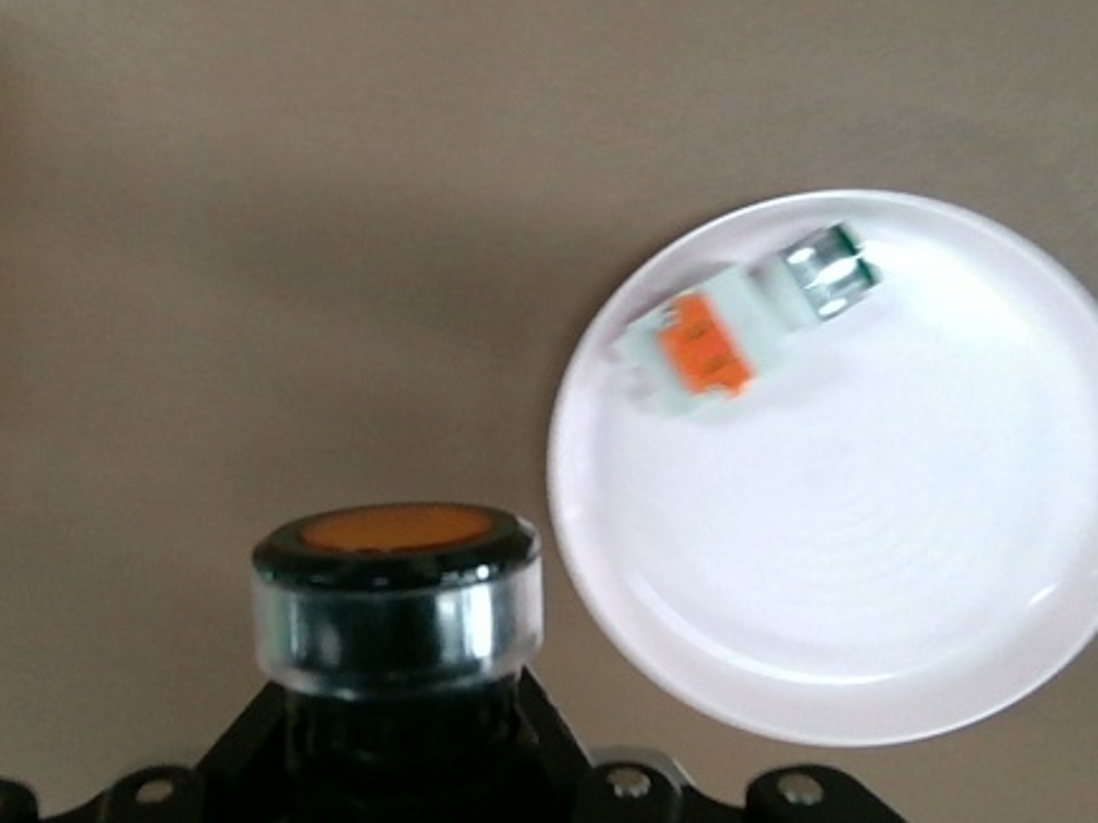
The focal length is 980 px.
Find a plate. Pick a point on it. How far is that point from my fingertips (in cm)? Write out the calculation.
Where the fingertips would meet: at (406, 699), depth ≈ 16.4 cm
Plate: at (861, 553), depth ≈ 33.4 cm
Forward = object depth - fingertip depth = 33.4 - 16.4 = 17.0 cm
Right of the fingertips ≈ 14.4 cm
Down from the fingertips ≈ 1.2 cm
Straight-line distance = √(forward² + right² + down²) = √(17.0² + 14.4² + 1.2²) = 22.3 cm
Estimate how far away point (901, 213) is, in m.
0.308
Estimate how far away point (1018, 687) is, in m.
0.316
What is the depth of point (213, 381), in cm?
38.1
